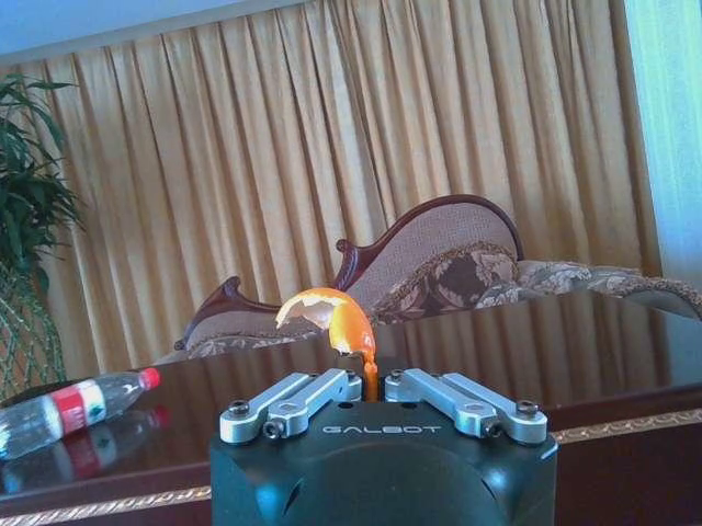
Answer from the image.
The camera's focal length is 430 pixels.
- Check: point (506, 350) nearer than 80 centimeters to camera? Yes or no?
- Yes
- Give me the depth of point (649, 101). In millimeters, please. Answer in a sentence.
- The estimated depth of point (649, 101) from the camera is 1972 millimeters.
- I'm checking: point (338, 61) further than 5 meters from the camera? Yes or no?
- No
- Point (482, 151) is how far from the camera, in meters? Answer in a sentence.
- Point (482, 151) sits 2.508 meters from the camera.
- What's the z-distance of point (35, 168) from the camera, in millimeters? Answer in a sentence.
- From the viewpoint of this photo, point (35, 168) is 2043 millimeters away.
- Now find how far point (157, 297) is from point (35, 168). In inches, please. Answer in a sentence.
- Going straight from point (35, 168) to point (157, 297) covers 37.3 inches.
